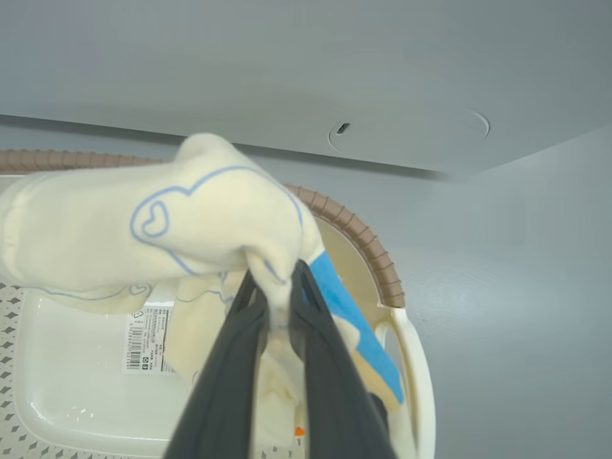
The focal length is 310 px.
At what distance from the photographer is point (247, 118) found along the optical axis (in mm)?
244

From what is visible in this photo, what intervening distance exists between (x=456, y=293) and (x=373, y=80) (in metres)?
0.289

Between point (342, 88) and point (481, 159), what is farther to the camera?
point (481, 159)

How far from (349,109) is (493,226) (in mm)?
285

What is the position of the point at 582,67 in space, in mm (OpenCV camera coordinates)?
(132, -77, 151)

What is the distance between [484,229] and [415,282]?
11.6 cm

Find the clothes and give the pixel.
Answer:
[127,235]

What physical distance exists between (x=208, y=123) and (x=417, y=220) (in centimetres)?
25.5

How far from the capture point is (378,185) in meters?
0.364

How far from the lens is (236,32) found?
5.88 inches

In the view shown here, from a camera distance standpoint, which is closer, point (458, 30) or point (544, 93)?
point (458, 30)

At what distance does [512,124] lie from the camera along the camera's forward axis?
0.697 ft

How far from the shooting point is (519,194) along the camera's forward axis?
1.369 ft

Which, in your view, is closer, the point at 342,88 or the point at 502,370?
the point at 342,88

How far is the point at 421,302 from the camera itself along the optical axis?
0.366m

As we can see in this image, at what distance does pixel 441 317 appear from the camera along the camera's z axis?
0.371 m

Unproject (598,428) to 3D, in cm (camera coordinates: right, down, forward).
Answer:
(38.1, 25.8, 41.5)

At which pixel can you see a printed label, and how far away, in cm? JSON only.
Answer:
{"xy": [146, 338], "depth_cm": 27.7}

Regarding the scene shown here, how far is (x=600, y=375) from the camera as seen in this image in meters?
0.423
